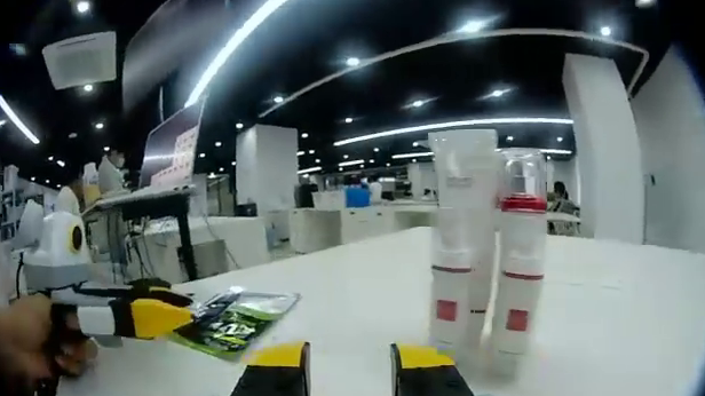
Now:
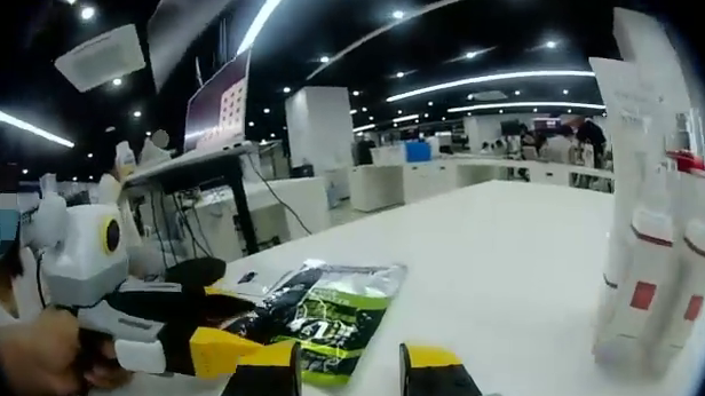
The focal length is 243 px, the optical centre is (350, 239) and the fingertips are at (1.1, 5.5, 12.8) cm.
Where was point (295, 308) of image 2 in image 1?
[217, 316]
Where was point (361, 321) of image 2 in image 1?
[258, 326]
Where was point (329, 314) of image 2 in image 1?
[238, 320]
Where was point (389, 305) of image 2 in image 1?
[282, 318]
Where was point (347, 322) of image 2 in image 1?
[249, 325]
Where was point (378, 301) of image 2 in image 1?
[273, 315]
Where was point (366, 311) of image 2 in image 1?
[264, 321]
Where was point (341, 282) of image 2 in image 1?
[252, 302]
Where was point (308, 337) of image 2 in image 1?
[222, 332]
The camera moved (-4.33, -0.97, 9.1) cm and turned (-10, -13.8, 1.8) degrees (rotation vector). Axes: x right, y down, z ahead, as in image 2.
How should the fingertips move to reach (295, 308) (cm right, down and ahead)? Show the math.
Match in image 1: (217, 316)
Lens distortion: too large to triangulate
Estimated depth: about 19.4 cm
Right of the camera: about -4.6 cm
Down from the camera: about 5.8 cm
Offset = (right, down, depth) - fingertips = (-4.6, 5.8, 19.4) - (1.1, 5.5, 12.8) = (-5.7, 0.3, 6.6) cm
Between the fingers? no
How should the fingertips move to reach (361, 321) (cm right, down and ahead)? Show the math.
Match in image 1: (258, 326)
Lens distortion: too large to triangulate
Estimated depth: about 17.0 cm
Right of the camera: about 0.8 cm
Down from the camera: about 5.9 cm
Offset = (right, down, depth) - fingertips = (0.8, 5.9, 17.0) - (1.1, 5.5, 12.8) = (-0.3, 0.4, 4.2) cm
Between the fingers? no
